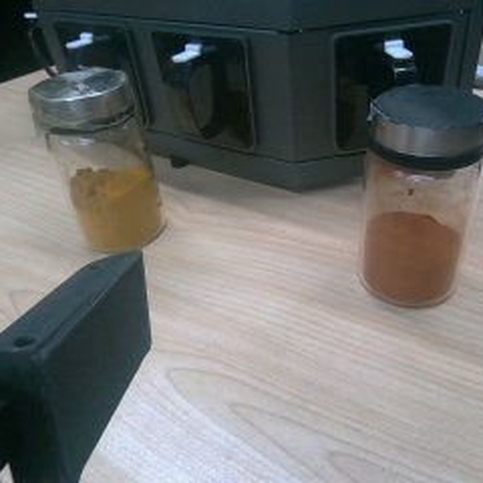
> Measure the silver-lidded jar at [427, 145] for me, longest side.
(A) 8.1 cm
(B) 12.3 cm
(B)
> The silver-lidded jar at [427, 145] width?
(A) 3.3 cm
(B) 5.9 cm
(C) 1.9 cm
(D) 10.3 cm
(B)
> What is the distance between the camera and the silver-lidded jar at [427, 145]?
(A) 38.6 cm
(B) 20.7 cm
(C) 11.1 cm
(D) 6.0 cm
(B)
